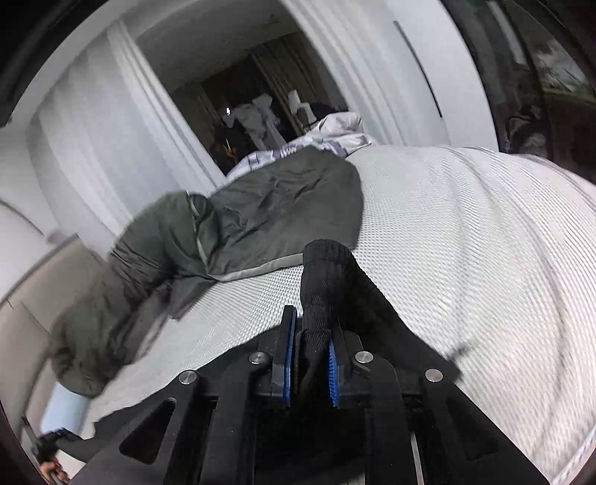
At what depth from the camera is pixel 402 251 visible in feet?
1.20

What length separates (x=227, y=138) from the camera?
9.839 ft

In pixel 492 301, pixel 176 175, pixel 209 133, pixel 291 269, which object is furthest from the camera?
pixel 209 133

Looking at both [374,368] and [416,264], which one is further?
[416,264]

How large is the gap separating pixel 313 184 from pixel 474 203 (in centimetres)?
51.6

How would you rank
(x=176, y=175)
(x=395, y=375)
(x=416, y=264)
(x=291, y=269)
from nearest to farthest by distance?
(x=395, y=375) < (x=416, y=264) < (x=291, y=269) < (x=176, y=175)

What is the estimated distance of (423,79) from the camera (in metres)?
1.19

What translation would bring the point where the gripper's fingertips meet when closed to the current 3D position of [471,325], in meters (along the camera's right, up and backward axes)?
(0.187, -0.044, -0.075)

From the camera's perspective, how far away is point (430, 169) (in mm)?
508

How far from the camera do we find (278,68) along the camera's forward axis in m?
3.07

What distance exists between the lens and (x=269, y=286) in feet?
1.68

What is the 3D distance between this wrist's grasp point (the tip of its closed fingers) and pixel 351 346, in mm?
44

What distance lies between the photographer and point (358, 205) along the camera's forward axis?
56.3cm

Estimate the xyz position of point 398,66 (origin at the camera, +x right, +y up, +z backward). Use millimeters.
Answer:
(718, 1472, -1252)

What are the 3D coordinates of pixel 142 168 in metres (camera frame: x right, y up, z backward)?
(-1.330, 0.691, -1.416)

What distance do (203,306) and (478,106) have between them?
1.93 meters

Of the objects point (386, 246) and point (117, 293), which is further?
point (117, 293)

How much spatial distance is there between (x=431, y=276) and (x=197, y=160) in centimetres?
170.2

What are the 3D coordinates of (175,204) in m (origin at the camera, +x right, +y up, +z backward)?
(-0.468, 0.177, -0.712)

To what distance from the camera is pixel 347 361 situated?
7.7 centimetres

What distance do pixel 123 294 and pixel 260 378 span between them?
2.944 ft

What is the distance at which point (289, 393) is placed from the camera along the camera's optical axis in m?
0.07

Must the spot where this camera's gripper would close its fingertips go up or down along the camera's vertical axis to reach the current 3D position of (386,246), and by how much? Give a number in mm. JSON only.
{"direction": "up", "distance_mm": 50}

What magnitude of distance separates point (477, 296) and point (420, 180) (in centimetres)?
37.1

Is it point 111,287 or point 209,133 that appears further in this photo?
point 209,133

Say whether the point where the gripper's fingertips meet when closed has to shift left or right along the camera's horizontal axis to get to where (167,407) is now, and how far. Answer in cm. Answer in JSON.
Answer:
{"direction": "left", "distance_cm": 4.6}

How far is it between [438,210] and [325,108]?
2.50 m
